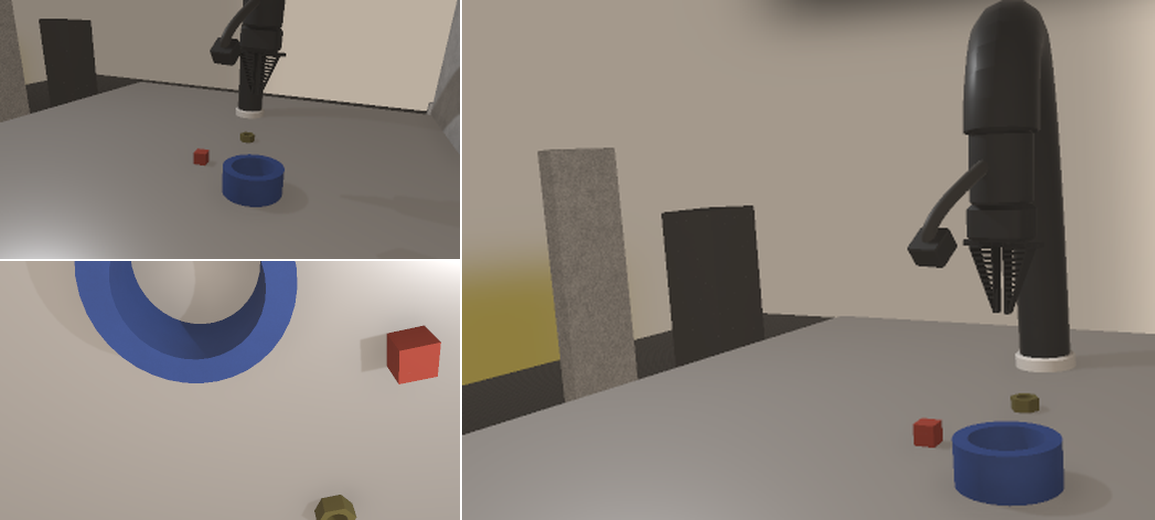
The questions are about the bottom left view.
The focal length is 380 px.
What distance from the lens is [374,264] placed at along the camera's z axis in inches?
9.13

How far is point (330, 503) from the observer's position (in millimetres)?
340

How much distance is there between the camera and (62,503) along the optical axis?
35.2 cm

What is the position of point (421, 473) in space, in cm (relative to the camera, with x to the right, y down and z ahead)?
(17.3, 7.5, 33.0)

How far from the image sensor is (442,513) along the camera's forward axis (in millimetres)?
361

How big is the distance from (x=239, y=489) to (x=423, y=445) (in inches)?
6.46

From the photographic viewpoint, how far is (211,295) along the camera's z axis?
244 mm

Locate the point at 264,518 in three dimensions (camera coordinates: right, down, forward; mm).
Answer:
(34, 126, 364)

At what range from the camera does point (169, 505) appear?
353 millimetres

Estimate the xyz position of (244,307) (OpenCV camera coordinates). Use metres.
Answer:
(0.010, -0.052, 0.244)

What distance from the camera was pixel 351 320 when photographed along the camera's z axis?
9.89 inches

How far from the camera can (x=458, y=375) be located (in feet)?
0.899

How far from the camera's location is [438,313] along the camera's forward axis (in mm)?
248
